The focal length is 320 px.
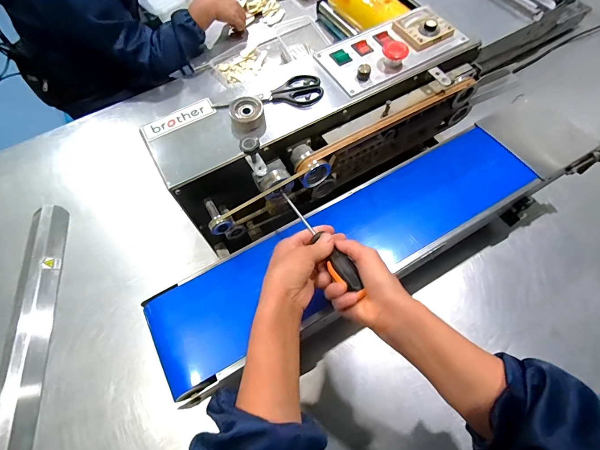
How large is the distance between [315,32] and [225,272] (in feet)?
2.452

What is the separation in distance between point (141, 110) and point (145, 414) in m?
0.706

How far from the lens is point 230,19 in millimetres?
875

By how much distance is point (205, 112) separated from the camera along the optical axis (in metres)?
0.477

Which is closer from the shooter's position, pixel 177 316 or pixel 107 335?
pixel 177 316

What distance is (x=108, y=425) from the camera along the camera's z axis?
53.0 cm

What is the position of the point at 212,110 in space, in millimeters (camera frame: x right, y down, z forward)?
(-131, -170, 478)

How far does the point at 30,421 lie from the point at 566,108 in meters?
1.341

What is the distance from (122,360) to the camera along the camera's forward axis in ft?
1.906

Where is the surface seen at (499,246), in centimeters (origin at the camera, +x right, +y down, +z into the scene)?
(39.9, 4.2, 64.6)

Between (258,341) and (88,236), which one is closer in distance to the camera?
(258,341)

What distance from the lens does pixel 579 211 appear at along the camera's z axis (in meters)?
0.681

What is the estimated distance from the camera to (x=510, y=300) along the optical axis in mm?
602

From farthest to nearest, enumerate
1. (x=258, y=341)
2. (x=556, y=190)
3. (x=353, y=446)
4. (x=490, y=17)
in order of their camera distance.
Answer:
(x=490, y=17) → (x=556, y=190) → (x=353, y=446) → (x=258, y=341)

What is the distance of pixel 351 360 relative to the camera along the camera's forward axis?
56.0 cm

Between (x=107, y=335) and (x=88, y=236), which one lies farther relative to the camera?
(x=88, y=236)

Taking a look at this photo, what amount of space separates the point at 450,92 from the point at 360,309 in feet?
1.235

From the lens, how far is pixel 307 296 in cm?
37.2

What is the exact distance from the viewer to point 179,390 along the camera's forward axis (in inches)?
16.41

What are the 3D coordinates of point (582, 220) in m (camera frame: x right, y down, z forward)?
(0.583, -0.010, 0.670)

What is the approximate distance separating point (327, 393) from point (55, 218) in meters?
0.668

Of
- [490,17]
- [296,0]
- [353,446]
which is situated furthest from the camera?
[296,0]

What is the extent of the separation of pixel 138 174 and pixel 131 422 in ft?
1.709
